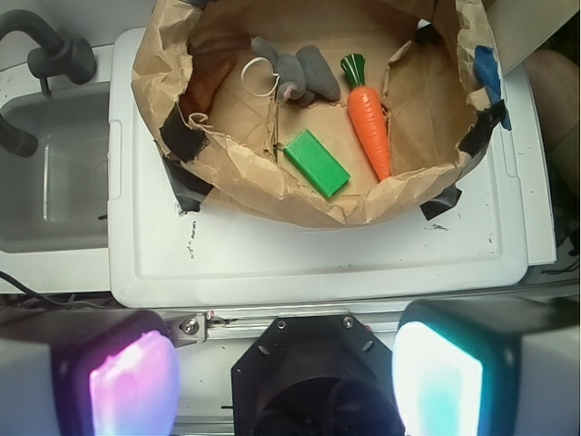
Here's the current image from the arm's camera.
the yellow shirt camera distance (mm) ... yellow shirt not visible
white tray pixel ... (308,260)
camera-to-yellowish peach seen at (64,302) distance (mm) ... no yellowish peach in view
